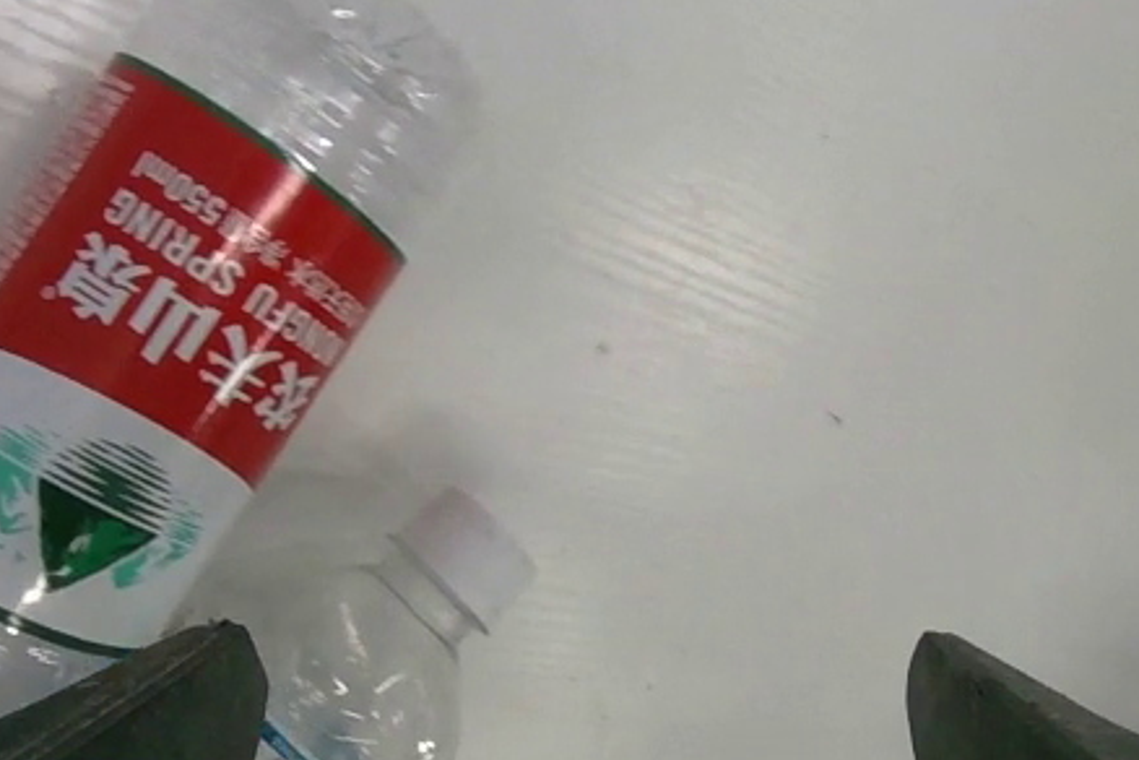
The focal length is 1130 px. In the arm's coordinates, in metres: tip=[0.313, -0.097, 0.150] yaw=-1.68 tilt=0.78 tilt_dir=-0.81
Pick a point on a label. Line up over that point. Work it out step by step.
Label: at (68, 441)
Spot straight below the gripper: (278, 431)
Error right in the image ≈ -0.050 m
Error up in the image ≈ 0.017 m
Image right, in the arm's axes = (cos(yaw), sin(yaw)) = (cos(-1.68), sin(-1.68)) = (-0.109, -0.994)
Image up, in the arm's axes = (-sin(yaw), cos(yaw)) = (0.994, -0.109)
Move = error right × image right + error up × image up = -0.050 × (-0.109, -0.994) + 0.017 × (0.994, -0.109) = (0.022, 0.048) m
Goal = tip + move = (0.313, -0.097) + (0.022, 0.048) = (0.335, -0.049) m
Length of the move = √(0.022² + 0.048²) = 0.053 m
Already lined up (within 0.02 m)? 0.053 ≥ 0.02, so no
